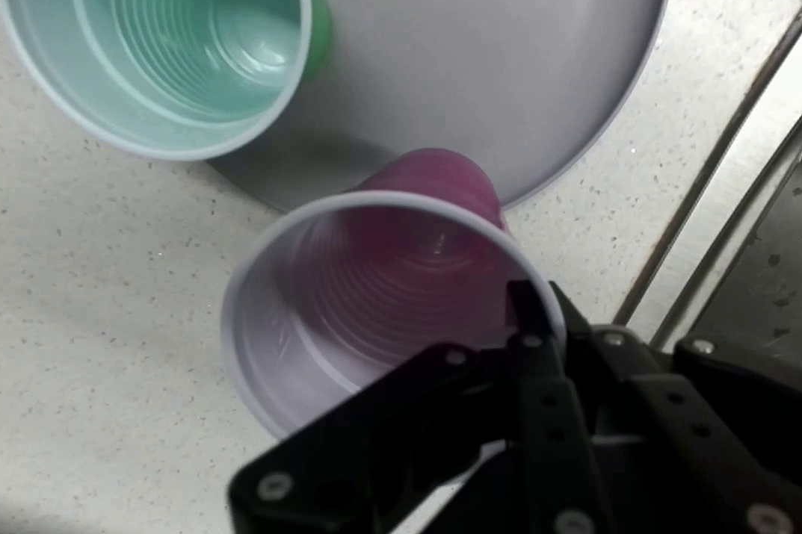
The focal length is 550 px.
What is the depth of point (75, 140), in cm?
29.0
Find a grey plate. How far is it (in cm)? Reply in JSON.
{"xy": [493, 79], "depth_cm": 28.0}
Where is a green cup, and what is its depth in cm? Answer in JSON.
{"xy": [180, 71], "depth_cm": 23.1}
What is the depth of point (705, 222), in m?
0.31
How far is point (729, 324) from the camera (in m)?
0.48
